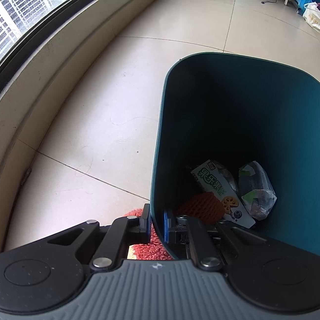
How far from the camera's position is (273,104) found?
0.650ft

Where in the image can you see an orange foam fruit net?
(199, 207)

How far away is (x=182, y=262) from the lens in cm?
6.1

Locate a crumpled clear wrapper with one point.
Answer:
(256, 192)

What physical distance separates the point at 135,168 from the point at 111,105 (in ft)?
0.636

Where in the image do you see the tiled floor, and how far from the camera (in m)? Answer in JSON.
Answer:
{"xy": [89, 118], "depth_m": 0.449}

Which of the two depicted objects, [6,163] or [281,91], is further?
[6,163]

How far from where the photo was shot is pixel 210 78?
18.6cm

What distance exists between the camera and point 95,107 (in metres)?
0.461

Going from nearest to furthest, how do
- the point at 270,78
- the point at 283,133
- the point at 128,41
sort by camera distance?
the point at 270,78 → the point at 283,133 → the point at 128,41

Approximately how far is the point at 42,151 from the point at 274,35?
1.041m

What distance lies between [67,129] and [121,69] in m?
0.245

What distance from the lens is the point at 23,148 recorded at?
39.2 cm

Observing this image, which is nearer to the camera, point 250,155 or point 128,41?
point 250,155

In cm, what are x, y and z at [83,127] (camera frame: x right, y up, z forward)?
(-19.6, 8.4, 43.9)

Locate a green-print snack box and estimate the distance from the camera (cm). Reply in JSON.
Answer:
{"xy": [217, 186], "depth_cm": 28.6}

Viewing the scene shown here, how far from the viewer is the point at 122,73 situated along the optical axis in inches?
19.86

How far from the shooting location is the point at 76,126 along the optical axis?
44.4cm

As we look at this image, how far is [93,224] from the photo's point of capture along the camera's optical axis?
89 millimetres

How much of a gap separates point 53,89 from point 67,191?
313mm

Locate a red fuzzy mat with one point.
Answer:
(151, 250)

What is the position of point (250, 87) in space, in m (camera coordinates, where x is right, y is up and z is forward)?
(0.108, 0.087, 0.189)

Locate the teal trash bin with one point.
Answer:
[306, 147]
